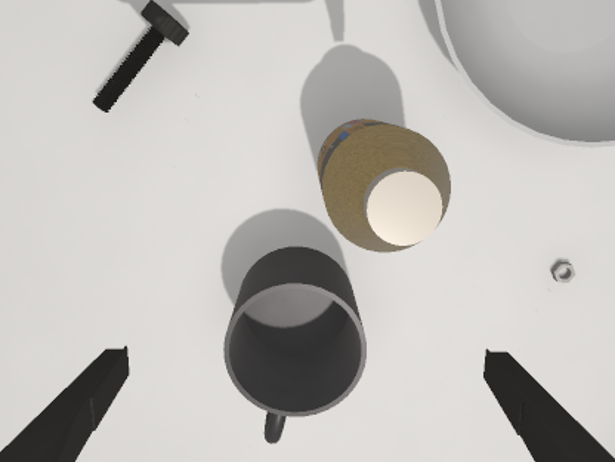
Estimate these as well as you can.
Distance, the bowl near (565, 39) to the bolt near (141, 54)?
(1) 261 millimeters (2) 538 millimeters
(1)
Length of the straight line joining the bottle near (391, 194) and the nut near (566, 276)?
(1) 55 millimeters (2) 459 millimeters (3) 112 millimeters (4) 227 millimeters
(4)
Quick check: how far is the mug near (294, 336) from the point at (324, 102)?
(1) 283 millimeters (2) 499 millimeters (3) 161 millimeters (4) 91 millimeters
(3)
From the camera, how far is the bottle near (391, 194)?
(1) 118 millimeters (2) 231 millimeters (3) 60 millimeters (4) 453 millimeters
(2)
